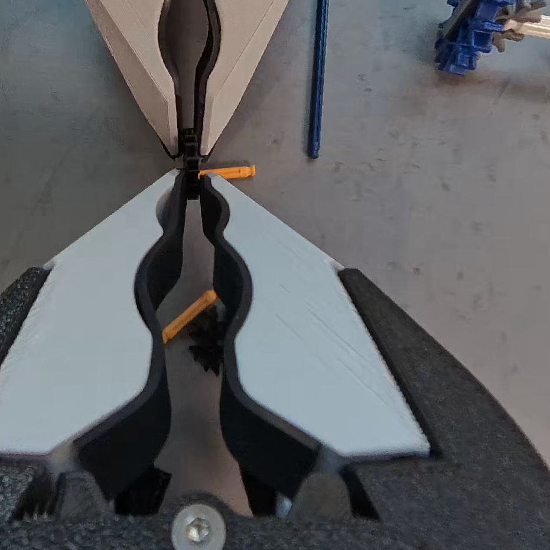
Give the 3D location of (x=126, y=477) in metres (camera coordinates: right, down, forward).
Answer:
(-0.024, 0.031, 0.075)

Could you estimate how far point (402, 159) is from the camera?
0.570ft

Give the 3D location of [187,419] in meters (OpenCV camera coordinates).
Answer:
(-0.030, 0.047, 0.158)

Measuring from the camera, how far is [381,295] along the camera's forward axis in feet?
0.314

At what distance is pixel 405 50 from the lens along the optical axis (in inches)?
6.95

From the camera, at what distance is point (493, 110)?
0.179 metres

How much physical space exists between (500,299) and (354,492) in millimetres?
128

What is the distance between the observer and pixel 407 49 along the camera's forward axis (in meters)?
0.177

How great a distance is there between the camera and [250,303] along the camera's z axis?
0.090 meters

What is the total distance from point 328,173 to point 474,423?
11.0 cm

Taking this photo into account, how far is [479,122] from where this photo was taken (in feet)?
0.585

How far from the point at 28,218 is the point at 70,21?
0.076 meters

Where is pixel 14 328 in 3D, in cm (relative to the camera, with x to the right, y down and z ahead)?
(-4.5, 0.9, 7.7)

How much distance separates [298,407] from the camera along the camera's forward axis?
0.240 ft

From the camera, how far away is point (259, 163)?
16.7 centimetres
